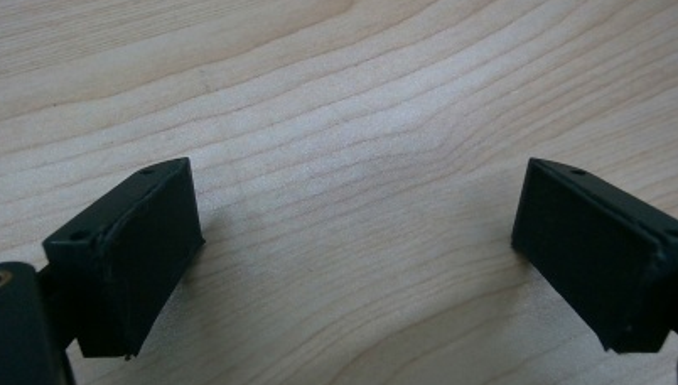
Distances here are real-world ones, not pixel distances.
What distance is there between the spot at (194, 272) and the spot at (80, 36)? Round it.
=> 4 inches.
Any idea how far the spot at (604, 48) is from the spot at (177, 233)?
a: 10 inches
b: 6 inches
=> b: 6 inches
Checking: how far is the spot at (476, 233) from my camera right now?
a: 4 inches
b: 8 inches
=> a: 4 inches
Say which is more distant from the camera: the spot at (19, 201) or the spot at (177, 233).
a: the spot at (177, 233)
b: the spot at (19, 201)
=> b: the spot at (19, 201)
How much distance separates the camera from the spot at (542, 129)?
a: 5 inches
b: 8 inches
=> a: 5 inches
What's the depth to the spot at (80, 36)?
a: 3 inches
b: 5 inches
c: 9 inches
=> b: 5 inches
